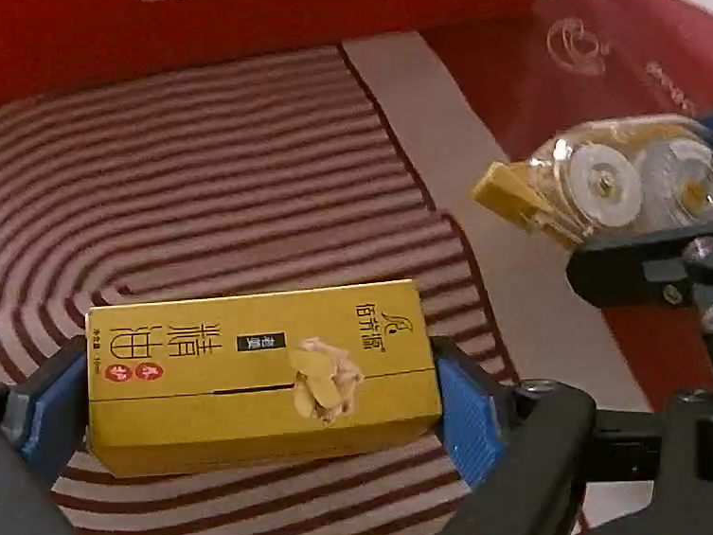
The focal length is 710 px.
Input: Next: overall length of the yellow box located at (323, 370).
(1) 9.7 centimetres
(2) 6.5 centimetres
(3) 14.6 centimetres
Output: 2
